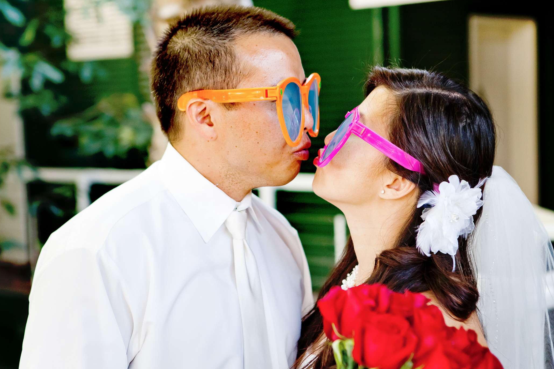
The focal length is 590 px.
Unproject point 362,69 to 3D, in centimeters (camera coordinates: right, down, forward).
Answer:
(72, -97, 498)

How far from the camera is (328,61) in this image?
5378 millimetres

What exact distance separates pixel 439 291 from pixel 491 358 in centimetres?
79

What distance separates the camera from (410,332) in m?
1.08

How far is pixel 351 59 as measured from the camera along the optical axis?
207 inches

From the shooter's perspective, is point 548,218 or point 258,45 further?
point 548,218

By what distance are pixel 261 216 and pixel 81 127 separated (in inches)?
119

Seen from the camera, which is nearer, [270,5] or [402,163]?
[402,163]

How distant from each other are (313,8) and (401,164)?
375cm

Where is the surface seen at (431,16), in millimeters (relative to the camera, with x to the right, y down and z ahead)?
(1500, -1626, 5771)

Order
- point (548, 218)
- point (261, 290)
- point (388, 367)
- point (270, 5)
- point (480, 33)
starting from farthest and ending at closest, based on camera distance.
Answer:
point (480, 33), point (270, 5), point (548, 218), point (261, 290), point (388, 367)

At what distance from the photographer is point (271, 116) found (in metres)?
2.03

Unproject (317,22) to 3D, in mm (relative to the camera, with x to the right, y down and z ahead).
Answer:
(366, -1470, 5389)

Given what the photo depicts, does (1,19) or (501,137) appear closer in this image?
(1,19)

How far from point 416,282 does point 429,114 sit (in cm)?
56

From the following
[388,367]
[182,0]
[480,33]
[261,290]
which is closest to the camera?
[388,367]

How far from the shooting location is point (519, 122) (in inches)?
283

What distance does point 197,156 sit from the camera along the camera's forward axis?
206cm

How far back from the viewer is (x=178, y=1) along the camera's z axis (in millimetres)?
3751

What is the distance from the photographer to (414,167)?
6.47ft

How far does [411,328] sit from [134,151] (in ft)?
19.3

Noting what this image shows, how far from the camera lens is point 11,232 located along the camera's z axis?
7216mm

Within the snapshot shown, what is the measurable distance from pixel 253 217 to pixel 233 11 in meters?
0.76
